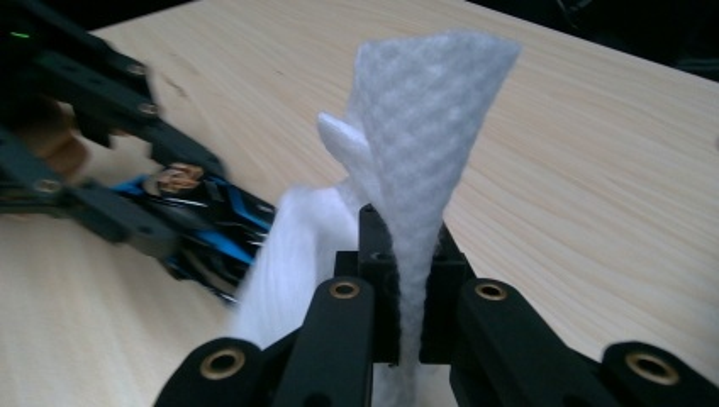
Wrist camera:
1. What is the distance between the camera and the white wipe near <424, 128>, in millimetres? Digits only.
71
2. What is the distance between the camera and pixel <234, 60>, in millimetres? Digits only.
353
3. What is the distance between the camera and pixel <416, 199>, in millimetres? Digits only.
75
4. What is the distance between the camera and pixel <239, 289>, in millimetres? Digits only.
175
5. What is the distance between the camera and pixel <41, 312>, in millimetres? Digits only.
185
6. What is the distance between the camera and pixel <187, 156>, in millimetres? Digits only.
163
